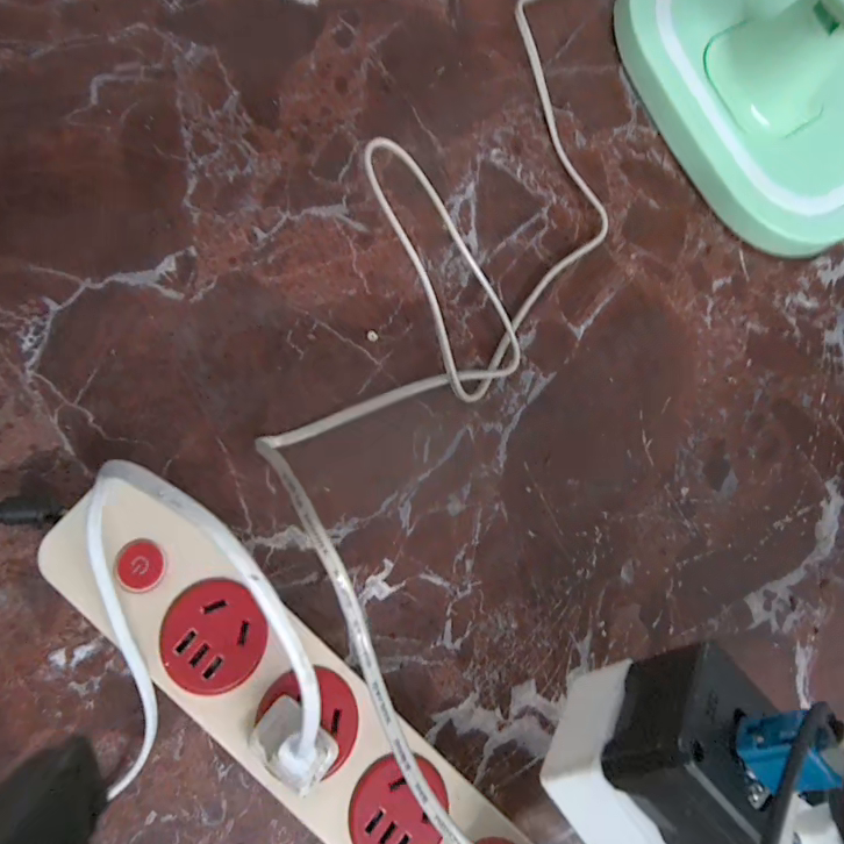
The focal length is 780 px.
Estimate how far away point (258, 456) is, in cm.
33.1
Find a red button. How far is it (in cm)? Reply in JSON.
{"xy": [144, 558], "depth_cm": 28.1}
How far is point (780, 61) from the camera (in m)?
0.413
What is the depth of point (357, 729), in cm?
28.7
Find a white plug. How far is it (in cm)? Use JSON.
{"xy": [300, 766], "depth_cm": 26.4}
